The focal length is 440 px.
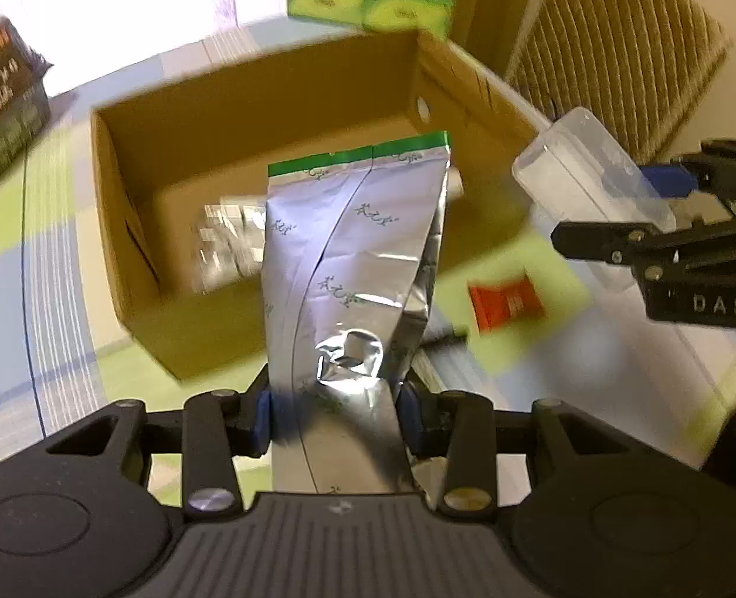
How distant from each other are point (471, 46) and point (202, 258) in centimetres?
88.3

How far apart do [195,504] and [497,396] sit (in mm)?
315

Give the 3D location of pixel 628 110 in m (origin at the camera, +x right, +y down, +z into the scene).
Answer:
(0.555, -0.379, 0.730)

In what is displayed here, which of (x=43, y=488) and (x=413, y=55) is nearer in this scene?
(x=43, y=488)

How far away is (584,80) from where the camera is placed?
0.789 m

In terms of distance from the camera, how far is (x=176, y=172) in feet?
1.285

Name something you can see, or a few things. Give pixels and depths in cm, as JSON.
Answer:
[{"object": "table", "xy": [57, 258], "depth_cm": 36.0}]

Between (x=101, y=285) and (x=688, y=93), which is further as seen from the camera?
(x=688, y=93)

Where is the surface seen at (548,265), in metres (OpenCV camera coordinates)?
(0.180, -0.030, 0.407)

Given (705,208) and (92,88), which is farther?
(705,208)

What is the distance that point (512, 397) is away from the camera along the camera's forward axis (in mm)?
341

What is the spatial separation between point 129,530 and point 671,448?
0.434 meters

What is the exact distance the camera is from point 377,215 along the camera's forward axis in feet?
0.389

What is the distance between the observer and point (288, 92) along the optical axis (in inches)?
14.86

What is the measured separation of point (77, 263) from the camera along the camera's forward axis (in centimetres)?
36.2

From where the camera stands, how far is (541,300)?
1.271 ft

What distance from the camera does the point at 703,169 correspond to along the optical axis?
17.5 cm

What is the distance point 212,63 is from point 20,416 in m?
0.515
